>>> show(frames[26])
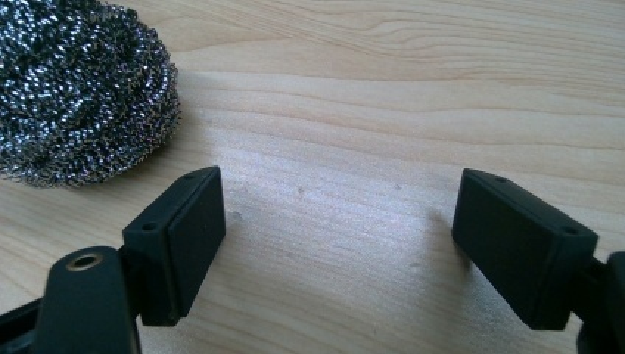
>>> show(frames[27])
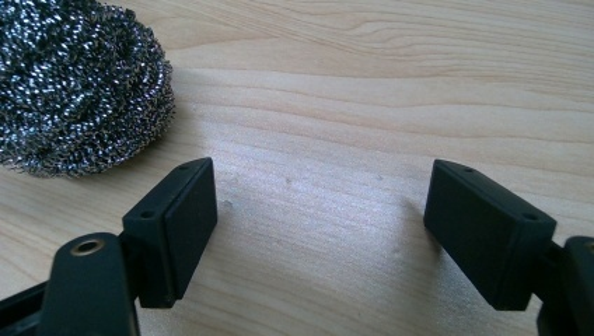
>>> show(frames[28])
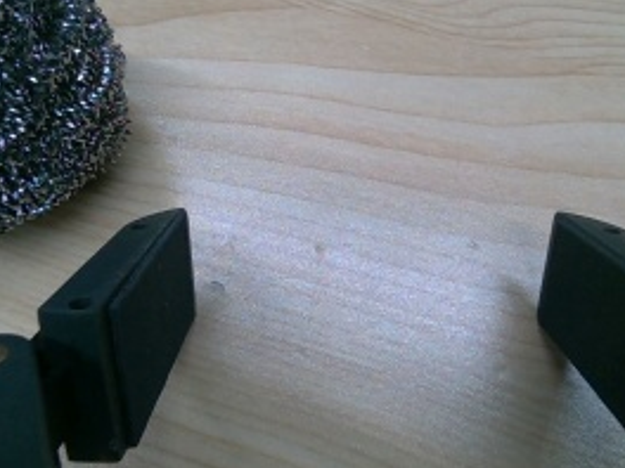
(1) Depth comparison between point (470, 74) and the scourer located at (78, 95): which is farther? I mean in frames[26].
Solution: Point (470, 74)
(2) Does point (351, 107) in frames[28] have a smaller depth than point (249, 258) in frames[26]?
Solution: No
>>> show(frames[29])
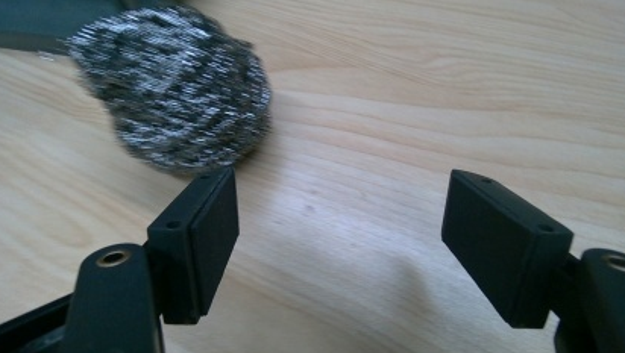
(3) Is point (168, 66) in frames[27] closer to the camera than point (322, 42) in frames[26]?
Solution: Yes
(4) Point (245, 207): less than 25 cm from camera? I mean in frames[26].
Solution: Yes
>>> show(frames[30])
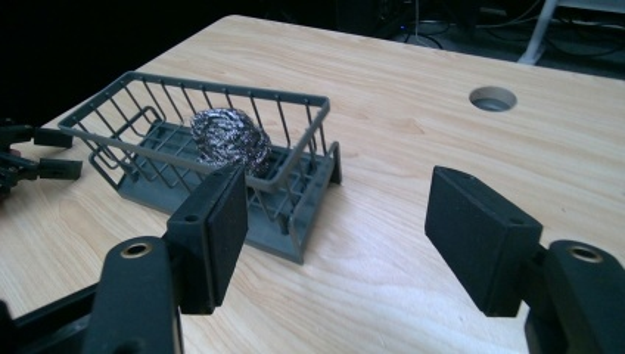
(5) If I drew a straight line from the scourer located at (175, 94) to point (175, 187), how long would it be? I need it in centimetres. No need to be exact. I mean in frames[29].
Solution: 5 cm
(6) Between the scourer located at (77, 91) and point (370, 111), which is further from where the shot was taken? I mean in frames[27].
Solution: Point (370, 111)
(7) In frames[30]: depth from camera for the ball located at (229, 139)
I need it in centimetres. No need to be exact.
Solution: 24 cm
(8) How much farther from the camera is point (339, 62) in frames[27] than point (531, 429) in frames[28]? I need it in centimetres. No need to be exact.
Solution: 4 cm
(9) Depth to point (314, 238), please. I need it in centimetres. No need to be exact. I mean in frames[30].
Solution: 28 cm
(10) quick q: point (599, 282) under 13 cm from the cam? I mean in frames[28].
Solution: Yes
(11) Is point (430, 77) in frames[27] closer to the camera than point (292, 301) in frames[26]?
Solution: No
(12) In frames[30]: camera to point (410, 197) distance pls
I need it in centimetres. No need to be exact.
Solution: 30 cm
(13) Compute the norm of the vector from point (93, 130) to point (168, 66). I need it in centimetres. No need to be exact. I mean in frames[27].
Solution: 4 cm
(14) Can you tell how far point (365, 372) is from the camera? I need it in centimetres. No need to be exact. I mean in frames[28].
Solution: 10 cm
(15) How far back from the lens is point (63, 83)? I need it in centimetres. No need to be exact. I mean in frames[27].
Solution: 8 cm
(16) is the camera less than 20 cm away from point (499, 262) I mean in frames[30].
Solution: Yes
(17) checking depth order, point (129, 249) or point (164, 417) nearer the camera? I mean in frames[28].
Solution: Point (129, 249)
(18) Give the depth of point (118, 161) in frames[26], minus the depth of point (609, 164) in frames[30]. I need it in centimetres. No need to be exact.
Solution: -19 cm
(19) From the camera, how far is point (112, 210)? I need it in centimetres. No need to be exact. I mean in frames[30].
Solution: 35 cm
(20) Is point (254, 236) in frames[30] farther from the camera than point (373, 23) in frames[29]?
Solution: Yes
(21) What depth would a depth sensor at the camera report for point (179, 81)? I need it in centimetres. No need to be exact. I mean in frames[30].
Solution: 31 cm
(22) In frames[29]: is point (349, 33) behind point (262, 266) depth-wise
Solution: Yes
